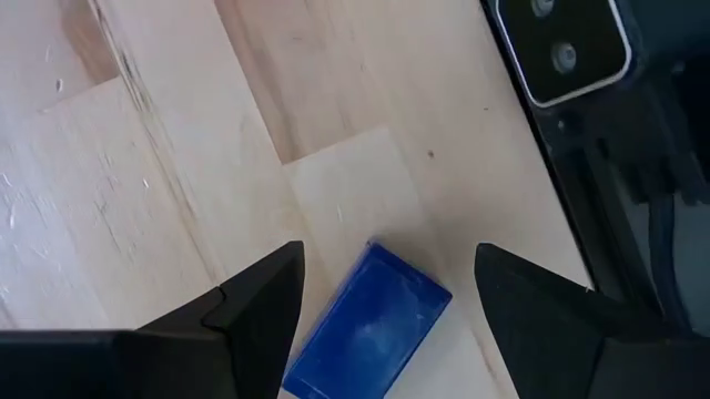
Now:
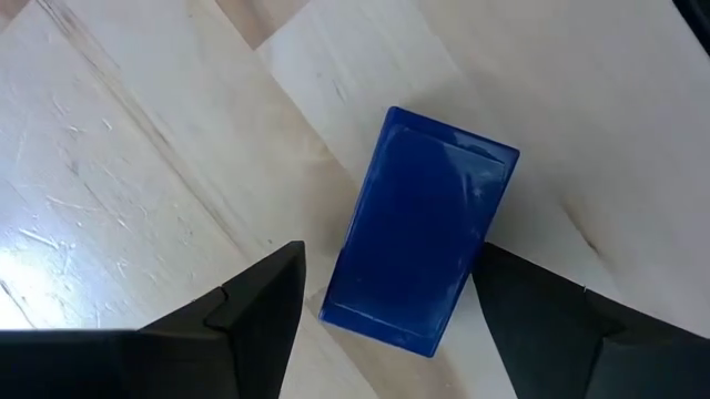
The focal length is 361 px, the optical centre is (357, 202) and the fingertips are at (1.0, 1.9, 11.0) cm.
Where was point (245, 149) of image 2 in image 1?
[253, 233]
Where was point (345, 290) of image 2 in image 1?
[307, 369]
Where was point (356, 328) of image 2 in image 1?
[305, 397]
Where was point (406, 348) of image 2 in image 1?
out of view
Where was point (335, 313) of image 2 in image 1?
[293, 383]
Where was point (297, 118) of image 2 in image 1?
[301, 220]
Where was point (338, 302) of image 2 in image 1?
[299, 376]
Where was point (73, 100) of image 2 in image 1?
[124, 158]
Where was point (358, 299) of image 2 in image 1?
[315, 377]
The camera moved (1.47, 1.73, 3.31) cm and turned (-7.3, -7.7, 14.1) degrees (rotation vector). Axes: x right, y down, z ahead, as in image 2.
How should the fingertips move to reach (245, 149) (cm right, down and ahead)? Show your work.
In image 1: (253, 233)
Lens distortion: small
Without the rotation = (253, 233) rotated by (7.3, 7.7, -14.1) degrees = (309, 205)
Shift in x = 309 − 245 = 64 px
Pixels from centre = 309 − 357 = -48 px
Depth = (focal length × move right − pixels from centre × move ahead) ÷ shift = (361 × 1.47 − (-48) × 3.31) ÷ 64 = (530.67 − (-158.88)) ÷ 64 = 689.55 ÷ 64 = 10.8 cm
Right of the camera = (x − centre x) × depth ÷ focal length = (245 − 357) × 10.8 ÷ 361 = -3.4 cm
Down from the camera = (y − centre y) × depth ÷ focal length = (149 − 202) × 10.8 ÷ 361 = -1.6 cm
Offset = (right, down, depth) − fingertips = (-3.4, -1.6, 10.8) − (1.0, 1.9, 11.0) = (-4.4, -3.5, -0.2) cm
Would closing now pinch that exact spot? no
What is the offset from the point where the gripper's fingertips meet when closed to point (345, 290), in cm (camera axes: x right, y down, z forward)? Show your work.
In image 1: (307, 369)
Lens distortion: small
Without the rotation = (307, 369) rotated by (7.3, 7.7, -14.1) degrees = (391, 317)
Shift in x = 391 − 345 = 46 px
Pixels from centre = 391 − 357 = 34 px
Depth = (focal length × move right − pixels from centre × move ahead) ÷ shift = (361 × 1.47 − 34 × 3.31) ÷ 46 = (530.67 − 112.54) ÷ 46 = 418.13 ÷ 46 = 9.1 cm
Right of the camera = (x − centre x) × depth ÷ focal length = (345 − 357) × 9.1 ÷ 361 = -0.3 cm
Down from the camera = (y − centre y) × depth ÷ focal length = (290 − 202) × 9.1 ÷ 361 = 2.2 cm
Offset = (right, down, depth) − fingertips = (-0.3, 2.2, 9.1) − (1.0, 1.9, 11.0) = (-1.3, 0.3, -1.9) cm
Would closing now pinch that exact spot? yes
